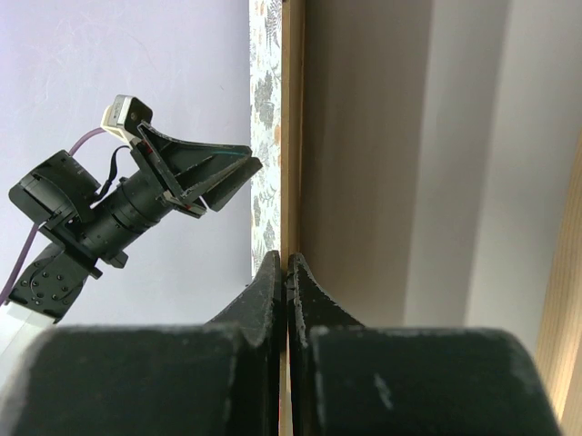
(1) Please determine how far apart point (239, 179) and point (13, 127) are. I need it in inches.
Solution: 19.7 inches
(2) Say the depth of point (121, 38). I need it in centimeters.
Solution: 63.7 centimeters
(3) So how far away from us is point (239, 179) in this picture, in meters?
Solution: 0.402 meters
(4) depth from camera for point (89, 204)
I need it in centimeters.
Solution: 37.4 centimeters
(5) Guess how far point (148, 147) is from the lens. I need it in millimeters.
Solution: 378 millimeters
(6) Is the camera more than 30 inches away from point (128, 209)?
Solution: No
